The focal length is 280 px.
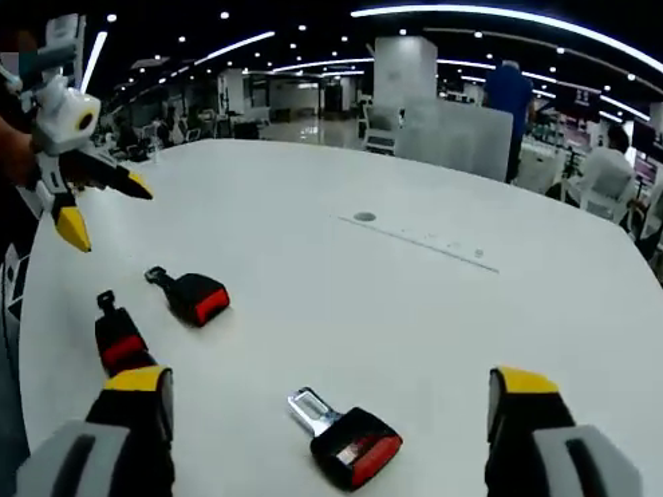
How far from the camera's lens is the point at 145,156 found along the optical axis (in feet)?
3.962

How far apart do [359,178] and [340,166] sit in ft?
0.512

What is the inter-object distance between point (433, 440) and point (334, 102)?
21.208 feet

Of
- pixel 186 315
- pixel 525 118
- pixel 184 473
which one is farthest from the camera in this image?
pixel 525 118

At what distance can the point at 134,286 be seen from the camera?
31.8 cm

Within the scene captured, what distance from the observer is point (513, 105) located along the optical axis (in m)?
1.833

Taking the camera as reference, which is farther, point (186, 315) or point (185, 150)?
point (185, 150)

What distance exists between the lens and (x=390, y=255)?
40.1 centimetres

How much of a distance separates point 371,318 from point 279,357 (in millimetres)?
104

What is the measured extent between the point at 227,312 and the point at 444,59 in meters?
6.868

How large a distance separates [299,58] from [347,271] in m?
6.985

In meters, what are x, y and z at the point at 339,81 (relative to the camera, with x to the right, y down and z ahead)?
(0.212, -3.765, 5.586)

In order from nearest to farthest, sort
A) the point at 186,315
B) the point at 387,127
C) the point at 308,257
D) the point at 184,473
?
the point at 184,473 < the point at 186,315 < the point at 308,257 < the point at 387,127

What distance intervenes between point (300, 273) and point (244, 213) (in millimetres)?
241

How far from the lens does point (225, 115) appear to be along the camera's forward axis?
5.157 meters

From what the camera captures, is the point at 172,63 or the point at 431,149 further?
the point at 172,63

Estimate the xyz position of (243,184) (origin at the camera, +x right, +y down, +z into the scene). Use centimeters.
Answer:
(-23.4, -17.1, 71.5)

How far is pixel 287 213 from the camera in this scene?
20.86 inches

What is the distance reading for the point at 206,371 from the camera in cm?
21.8

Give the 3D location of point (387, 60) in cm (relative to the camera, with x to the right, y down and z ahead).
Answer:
(119.6, -385.7, 483.8)

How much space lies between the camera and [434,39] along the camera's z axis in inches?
173.53

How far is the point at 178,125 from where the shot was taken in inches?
192.61
